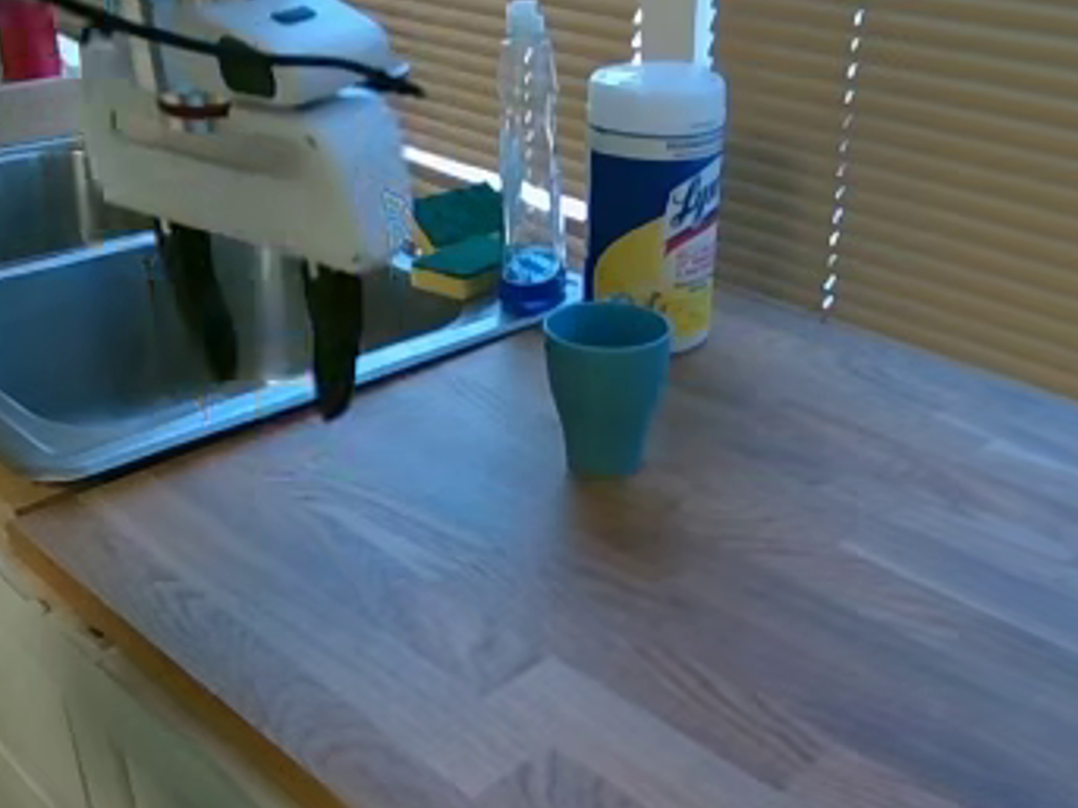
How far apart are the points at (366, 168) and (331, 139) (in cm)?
2.1
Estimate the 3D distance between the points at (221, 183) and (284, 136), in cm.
5.8
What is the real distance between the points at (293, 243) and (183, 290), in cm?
11.3
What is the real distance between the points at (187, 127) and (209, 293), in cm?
10.1
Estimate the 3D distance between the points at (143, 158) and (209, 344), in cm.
10.4
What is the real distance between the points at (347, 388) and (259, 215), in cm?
10.2
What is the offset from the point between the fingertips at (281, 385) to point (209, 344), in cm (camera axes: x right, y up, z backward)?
-4.0, 2.3, -0.1
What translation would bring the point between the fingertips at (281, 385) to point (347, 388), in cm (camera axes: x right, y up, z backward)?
4.1, -0.5, 2.8
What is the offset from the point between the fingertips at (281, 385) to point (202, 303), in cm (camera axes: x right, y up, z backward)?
-4.0, 4.3, 1.2
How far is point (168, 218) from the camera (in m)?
0.653
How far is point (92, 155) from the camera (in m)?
0.652
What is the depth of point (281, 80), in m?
0.526
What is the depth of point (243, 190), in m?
0.596
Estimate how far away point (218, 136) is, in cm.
59.2
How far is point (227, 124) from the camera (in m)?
0.580
